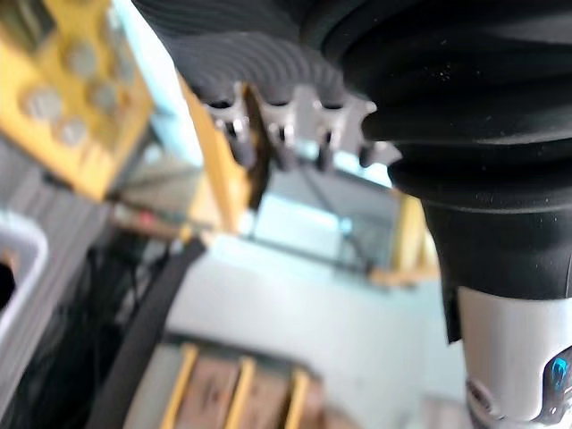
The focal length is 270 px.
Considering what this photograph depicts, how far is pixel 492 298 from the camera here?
77 mm

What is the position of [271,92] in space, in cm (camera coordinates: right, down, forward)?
(-1.0, -5.6, 11.7)

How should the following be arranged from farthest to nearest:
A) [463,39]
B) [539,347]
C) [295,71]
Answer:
1. [295,71]
2. [539,347]
3. [463,39]

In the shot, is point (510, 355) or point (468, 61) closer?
point (468, 61)

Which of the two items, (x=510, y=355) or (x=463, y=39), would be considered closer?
(x=463, y=39)

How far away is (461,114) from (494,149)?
1.3cm

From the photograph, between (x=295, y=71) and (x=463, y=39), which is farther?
(x=295, y=71)

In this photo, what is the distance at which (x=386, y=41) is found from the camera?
0.059 meters

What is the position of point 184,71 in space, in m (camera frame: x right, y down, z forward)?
(-0.041, -0.056, 0.101)

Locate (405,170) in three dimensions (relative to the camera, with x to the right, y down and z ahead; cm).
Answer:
(3.1, -1.5, 7.6)

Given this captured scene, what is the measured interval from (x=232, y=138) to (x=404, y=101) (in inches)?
4.15

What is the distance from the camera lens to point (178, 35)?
0.271ft

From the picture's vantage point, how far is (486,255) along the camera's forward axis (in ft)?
0.240

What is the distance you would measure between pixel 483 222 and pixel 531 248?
12 millimetres

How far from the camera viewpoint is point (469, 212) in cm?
7.1

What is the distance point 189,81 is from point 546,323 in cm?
14.0

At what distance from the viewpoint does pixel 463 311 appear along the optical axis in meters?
0.087

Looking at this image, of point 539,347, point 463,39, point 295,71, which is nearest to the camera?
point 463,39

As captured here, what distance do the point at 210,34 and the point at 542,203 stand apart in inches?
3.79

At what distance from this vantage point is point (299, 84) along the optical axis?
0.108 meters

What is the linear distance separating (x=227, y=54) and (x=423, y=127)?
0.228 feet

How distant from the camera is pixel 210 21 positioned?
7.6 cm

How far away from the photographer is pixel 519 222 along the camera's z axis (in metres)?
0.066
